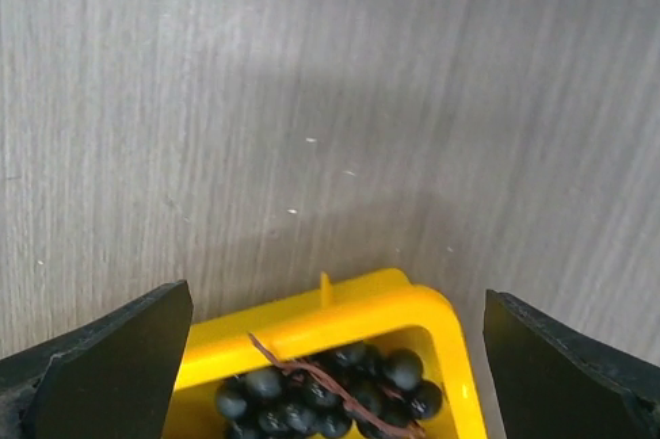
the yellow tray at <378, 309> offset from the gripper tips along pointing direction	25 millimetres
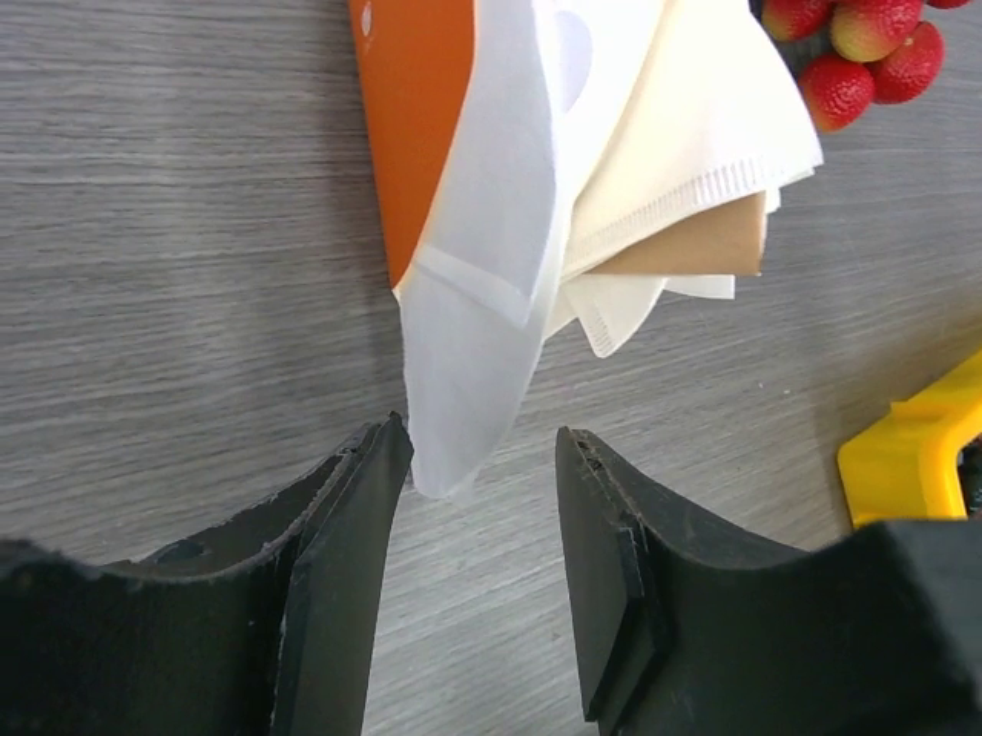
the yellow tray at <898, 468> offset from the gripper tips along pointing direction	71 millimetres
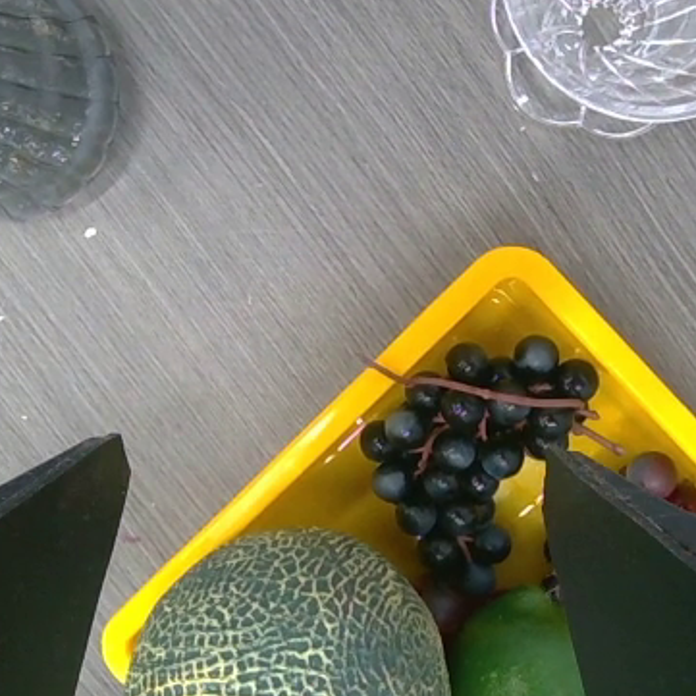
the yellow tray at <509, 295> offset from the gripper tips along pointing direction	142 millimetres
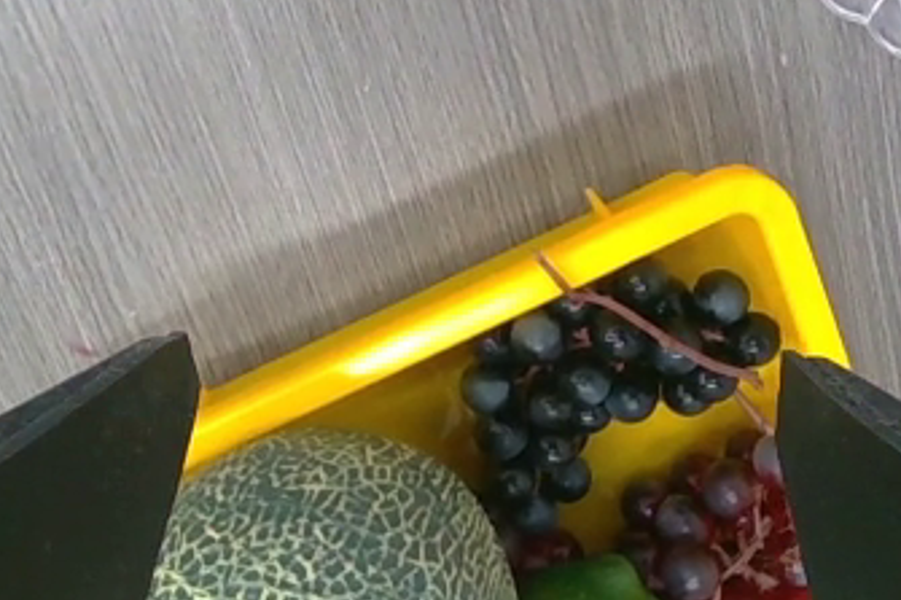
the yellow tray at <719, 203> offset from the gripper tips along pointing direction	125 millimetres
